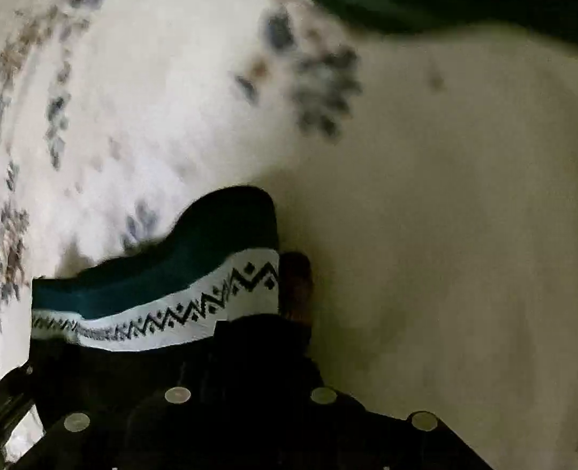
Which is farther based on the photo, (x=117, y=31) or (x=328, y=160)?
(x=117, y=31)

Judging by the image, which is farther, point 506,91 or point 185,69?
point 185,69

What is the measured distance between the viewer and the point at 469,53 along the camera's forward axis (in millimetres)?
99

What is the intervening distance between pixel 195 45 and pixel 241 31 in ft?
0.105

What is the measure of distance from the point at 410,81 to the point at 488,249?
0.217 ft

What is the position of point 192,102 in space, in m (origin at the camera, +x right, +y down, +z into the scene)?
(-0.049, -0.071, 0.160)

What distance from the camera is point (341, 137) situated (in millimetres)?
123

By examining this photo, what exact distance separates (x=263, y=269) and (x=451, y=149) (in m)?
0.081

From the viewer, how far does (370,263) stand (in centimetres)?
11.7

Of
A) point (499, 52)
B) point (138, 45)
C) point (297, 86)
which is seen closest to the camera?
point (499, 52)

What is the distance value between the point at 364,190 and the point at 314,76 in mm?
54

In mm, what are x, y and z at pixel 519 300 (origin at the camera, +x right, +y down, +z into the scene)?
(79, 21, 91)

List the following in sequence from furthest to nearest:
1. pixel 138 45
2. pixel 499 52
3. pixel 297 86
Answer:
pixel 138 45, pixel 297 86, pixel 499 52

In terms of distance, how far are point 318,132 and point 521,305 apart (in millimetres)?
100

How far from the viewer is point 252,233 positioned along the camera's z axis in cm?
12.6

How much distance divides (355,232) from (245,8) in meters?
0.130

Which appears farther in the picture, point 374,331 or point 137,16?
point 137,16

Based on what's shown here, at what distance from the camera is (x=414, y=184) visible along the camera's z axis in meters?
0.110

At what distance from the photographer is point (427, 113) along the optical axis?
0.353ft

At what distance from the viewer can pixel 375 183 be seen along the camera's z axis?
4.59 inches

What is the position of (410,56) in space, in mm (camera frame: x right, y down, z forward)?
(49, -69, 110)

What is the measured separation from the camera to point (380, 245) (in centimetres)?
11.5

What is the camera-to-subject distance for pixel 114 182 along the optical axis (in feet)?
0.636
